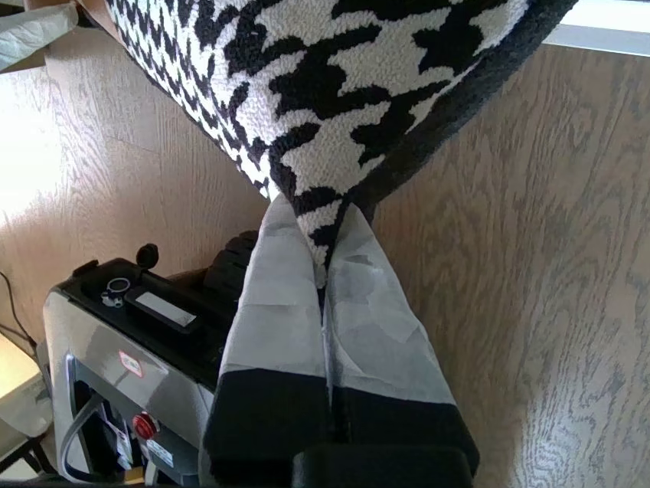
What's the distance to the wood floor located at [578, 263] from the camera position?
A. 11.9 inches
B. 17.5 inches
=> B.
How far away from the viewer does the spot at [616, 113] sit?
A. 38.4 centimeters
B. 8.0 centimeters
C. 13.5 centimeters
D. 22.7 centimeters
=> A.
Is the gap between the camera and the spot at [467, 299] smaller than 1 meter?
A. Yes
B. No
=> A.
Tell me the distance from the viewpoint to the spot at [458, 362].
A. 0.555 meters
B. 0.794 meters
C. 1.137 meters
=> A.
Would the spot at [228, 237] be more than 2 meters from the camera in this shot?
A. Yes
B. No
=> B.
